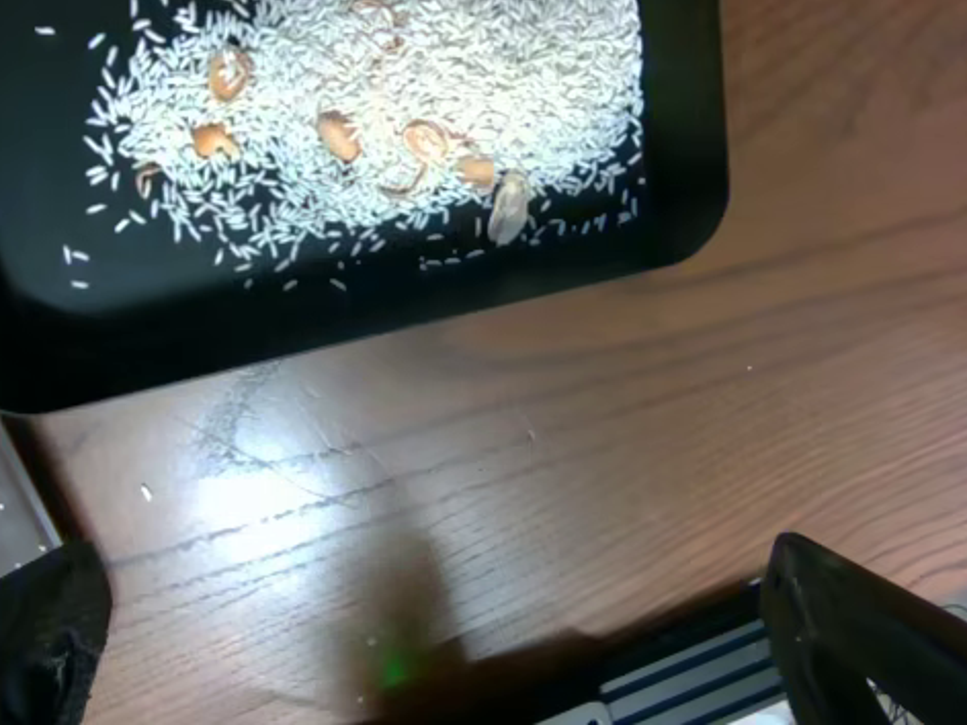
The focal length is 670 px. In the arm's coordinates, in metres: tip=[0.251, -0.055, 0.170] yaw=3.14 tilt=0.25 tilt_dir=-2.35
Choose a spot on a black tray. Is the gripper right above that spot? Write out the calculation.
Black tray: pixel (52, 347)
Going straight down, the gripper lands at: (349, 342)
Offset right in the picture: about -0.111 m
Offset up in the picture: about -0.004 m
Picture right, in the arm's axes = (cos(yaw), sin(yaw)) = (cos(3.14), sin(3.14)) = (-1.000, 0.002)
Picture up, in the arm's axes = (-sin(yaw), cos(yaw)) = (-0.002, -1.000)
Move = offset right * picture right + offset up * picture up = -0.111 * (-1.000, 0.002) + (-0.004) * (-0.002, -1.000) = (0.111, 0.004) m
New position = tip + move = (0.251, -0.055) + (0.111, 0.004) = (0.362, -0.051) m
Distance to move = sqrt(0.111^2 + 0.004^2) = 0.111 m
Lined up (within 0.02 m)? 0.111 >= 0.02, so no
